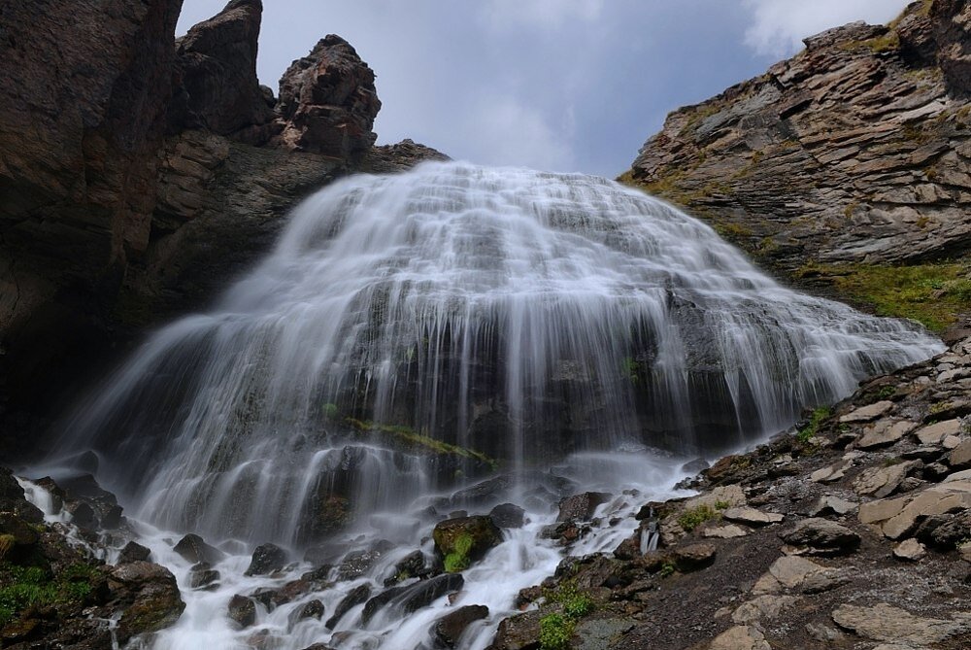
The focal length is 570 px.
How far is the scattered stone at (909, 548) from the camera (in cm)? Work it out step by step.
Edge pixels: (892, 550), (925, 550)
True size ≈ 26.6 cm
Size in the image = 925 − 892 = 33 px
Distance = focal length × true size / size in the image = 570 × 26.6 / 33 = 459.5 cm
